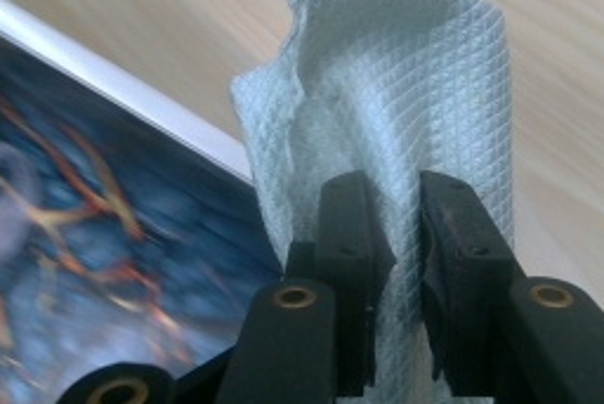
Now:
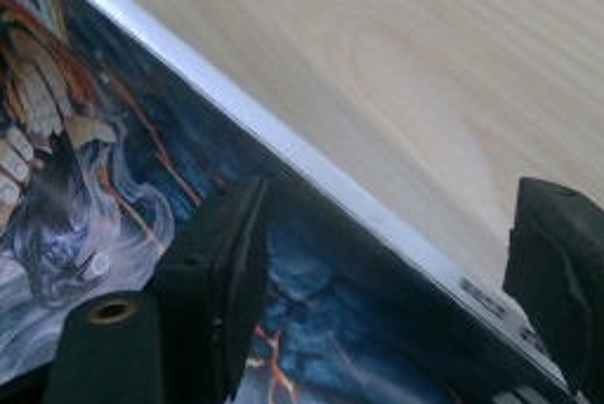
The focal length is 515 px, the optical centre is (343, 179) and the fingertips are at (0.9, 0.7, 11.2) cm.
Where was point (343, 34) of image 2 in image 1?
out of view
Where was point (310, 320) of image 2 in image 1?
[183, 255]
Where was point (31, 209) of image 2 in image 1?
out of view
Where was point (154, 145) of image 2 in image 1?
out of view
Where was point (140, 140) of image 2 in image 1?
out of view
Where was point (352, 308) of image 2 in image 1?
[223, 237]
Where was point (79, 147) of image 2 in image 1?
out of view
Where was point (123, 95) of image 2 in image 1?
out of view
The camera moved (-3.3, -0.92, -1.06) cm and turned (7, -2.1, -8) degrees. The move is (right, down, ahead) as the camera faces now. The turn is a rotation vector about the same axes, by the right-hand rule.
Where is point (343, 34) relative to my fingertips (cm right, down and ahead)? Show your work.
Match in image 1: out of view, so can't triangulate
Depth by eye ≈ 22.6 cm
Right of the camera = (x − centre x) × depth ÷ focal length = (343 − 343) × 22.6 ÷ 515 = 0.0 cm
Down from the camera = (y − centre y) × depth ÷ focal length = (34 − 179) × 22.6 ÷ 515 = -6.4 cm
From the fingertips = (right, down, depth) − fingertips = (0.0, -6.4, 22.6) − (0.9, 0.7, 11.2) = (-0.9, -7.1, 11.4) cm
Is that point where the fingertips would close? no
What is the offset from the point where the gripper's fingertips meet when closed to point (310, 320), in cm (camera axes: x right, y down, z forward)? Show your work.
Match in image 1: (183, 255)
Lens distortion: small
Without the rotation = (183, 255) rotated by (-7, 2.1, 8) degrees = (186, 297)
Disparity in x = 186 − 310 = -124 px
Pixels from centre = 186 − 343 = -157 px
Depth = (focal length × move right − pixels from centre × move ahead) ÷ disparity = (515 × (-3.3) − (-157) × (-1.06)) ÷ (-124) = (-1699.5 − 166.42) ÷ (-124) = -1865.92 ÷ (-124) = 15.0 cm
Right of the camera = (x − centre x) × depth ÷ focal length = (310 − 343) × 15.0 ÷ 515 = -1.0 cm
Down from the camera = (y − centre y) × depth ÷ focal length = (320 − 179) × 15.0 ÷ 515 = 4.1 cm
From the fingertips = (right, down, depth) − fingertips = (-1.0, 4.1, 15.0) − (0.9, 0.7, 11.2) = (-1.9, 3.4, 3.8) cm
Is that point where the fingertips would close? no
